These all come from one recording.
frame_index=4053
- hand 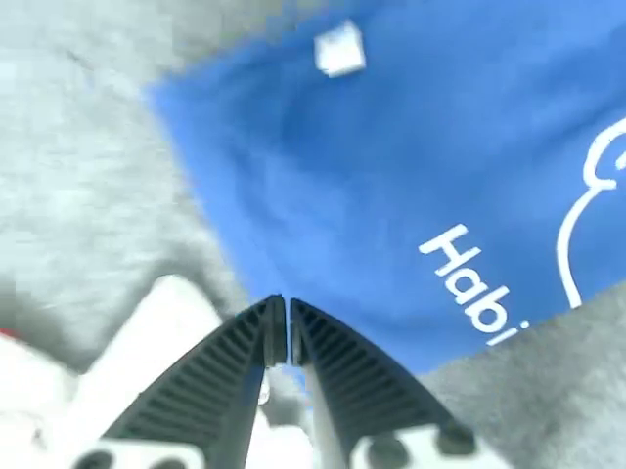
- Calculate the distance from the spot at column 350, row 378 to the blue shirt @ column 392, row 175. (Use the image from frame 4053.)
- 4.3 inches
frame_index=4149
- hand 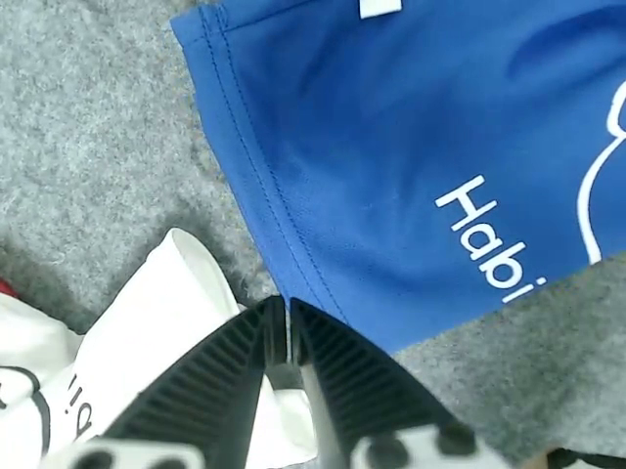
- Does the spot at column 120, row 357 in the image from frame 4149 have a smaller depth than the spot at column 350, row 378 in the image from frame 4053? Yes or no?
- No
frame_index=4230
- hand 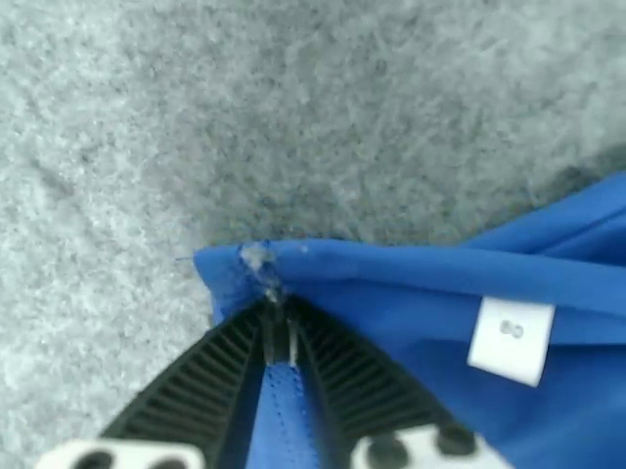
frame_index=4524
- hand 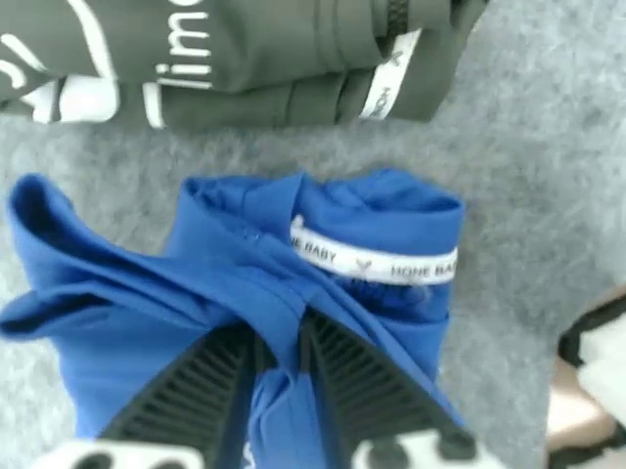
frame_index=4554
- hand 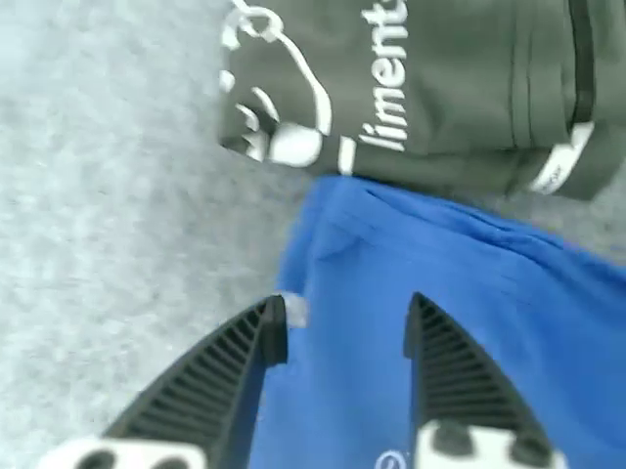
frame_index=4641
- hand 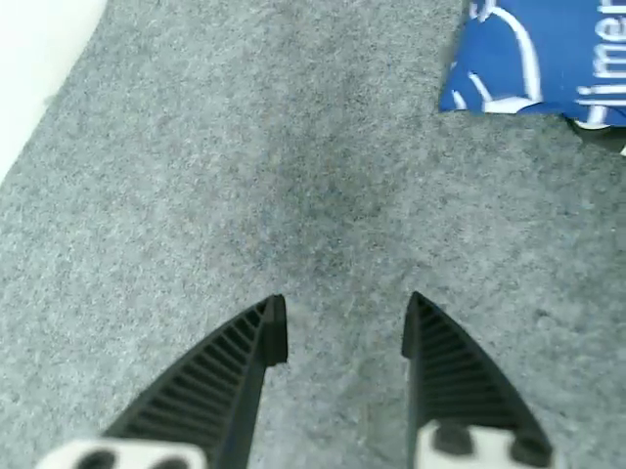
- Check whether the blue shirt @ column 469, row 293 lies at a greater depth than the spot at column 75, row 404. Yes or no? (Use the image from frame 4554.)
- No
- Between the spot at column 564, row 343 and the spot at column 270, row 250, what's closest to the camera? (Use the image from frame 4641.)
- The spot at column 564, row 343
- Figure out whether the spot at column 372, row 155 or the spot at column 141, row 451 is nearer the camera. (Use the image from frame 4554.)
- The spot at column 141, row 451
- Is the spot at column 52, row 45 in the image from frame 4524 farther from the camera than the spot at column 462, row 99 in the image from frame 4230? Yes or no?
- Yes
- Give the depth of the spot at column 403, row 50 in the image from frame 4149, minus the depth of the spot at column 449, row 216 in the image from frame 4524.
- 0.9 inches
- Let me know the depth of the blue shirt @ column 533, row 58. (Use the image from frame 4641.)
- 8.5 inches
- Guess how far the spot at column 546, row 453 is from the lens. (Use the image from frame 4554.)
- 2.9 inches
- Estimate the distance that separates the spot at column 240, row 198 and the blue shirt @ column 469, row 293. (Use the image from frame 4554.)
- 4.7 inches
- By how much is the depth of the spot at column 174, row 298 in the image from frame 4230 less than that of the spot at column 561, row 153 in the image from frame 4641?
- 4.0 inches
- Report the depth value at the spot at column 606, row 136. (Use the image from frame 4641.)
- 8.4 inches
